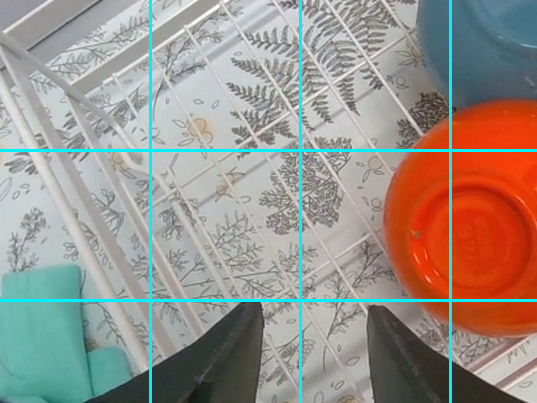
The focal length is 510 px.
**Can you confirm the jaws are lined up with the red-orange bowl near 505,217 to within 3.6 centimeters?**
Nope

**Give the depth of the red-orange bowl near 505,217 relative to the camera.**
Approx. 19.1 centimeters

